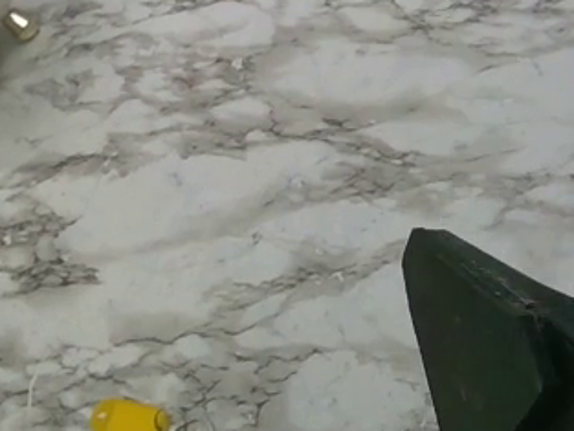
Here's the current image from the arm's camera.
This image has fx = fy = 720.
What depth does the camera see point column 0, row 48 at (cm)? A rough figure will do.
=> 62 cm
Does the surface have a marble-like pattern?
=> Yes, it is white with grey marble-like veins.
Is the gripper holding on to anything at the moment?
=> Nothing that can be seen
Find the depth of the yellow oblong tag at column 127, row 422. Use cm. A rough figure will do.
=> 39 cm
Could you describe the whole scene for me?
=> The view looks down on a white surface with grey, marble-like veining, most of it bare. A dark gripper finger reaches in from the lower right, and a small yellow object sits at the bottom edge towards the left. Something shiny and metallic pokes into the top left corner.
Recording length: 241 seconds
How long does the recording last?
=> 241 seconds
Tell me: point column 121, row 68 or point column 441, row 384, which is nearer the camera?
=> Point column 441, row 384
